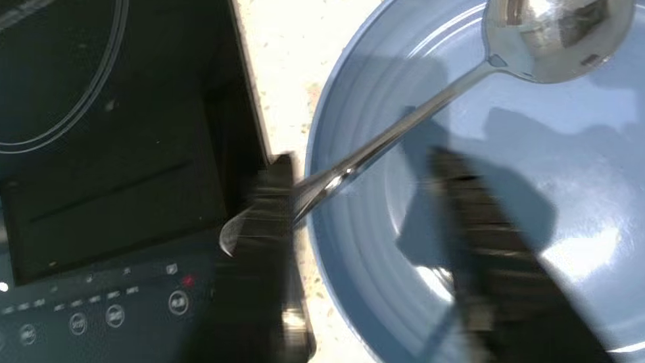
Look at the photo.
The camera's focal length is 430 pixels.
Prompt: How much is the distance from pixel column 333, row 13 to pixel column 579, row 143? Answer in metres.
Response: 0.127 metres.

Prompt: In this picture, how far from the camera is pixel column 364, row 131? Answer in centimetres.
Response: 19.8 centimetres.

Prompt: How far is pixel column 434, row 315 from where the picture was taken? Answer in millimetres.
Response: 189 millimetres.

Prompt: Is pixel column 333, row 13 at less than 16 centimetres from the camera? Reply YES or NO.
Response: NO.

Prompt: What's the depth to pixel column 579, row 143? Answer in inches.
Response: 6.8 inches.

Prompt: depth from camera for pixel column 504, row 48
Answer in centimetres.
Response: 17.2 centimetres.

